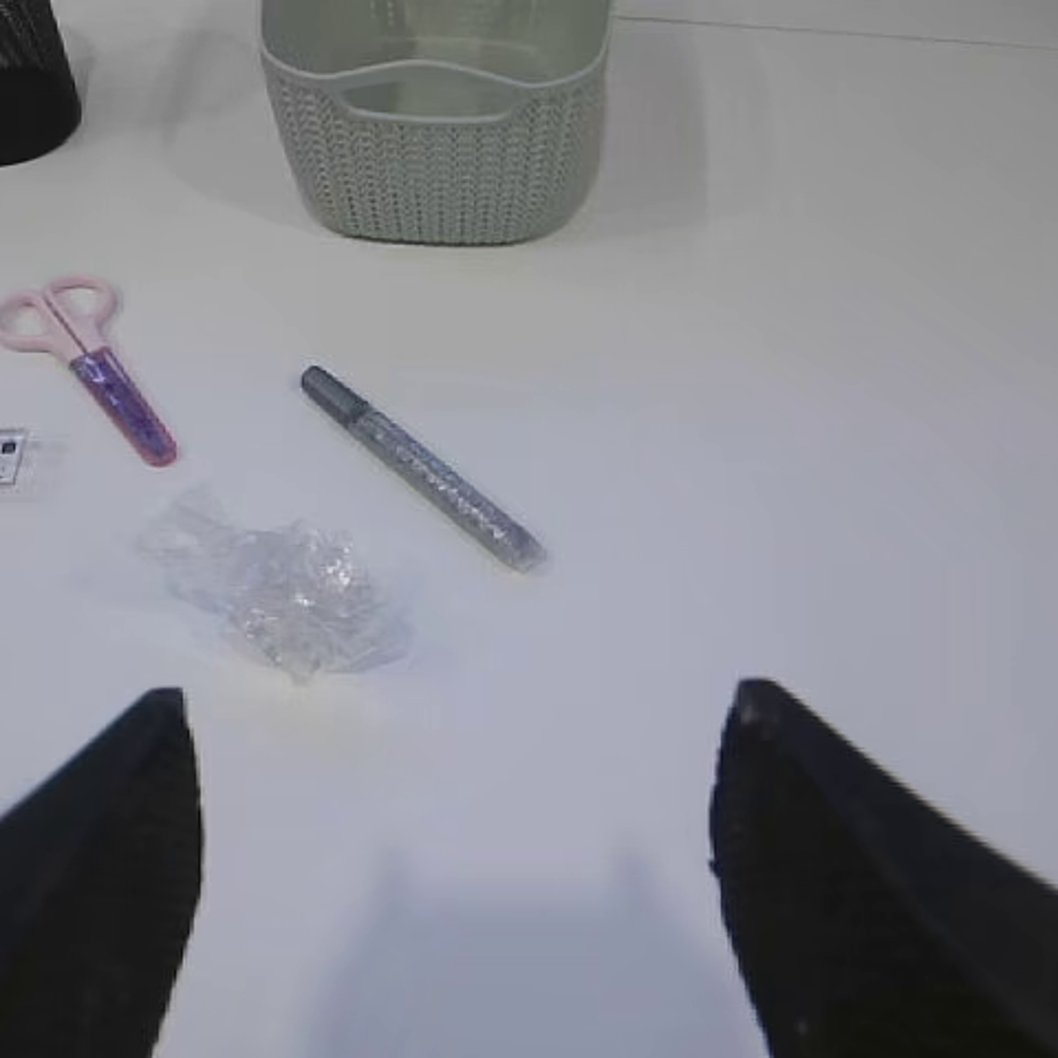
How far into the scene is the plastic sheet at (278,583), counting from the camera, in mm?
400

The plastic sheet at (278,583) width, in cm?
5.1

